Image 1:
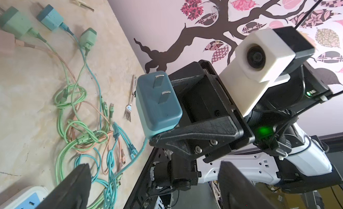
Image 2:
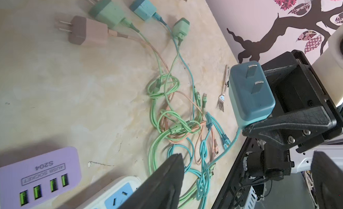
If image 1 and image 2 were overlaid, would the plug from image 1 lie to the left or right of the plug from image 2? Left
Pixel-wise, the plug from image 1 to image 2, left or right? Right
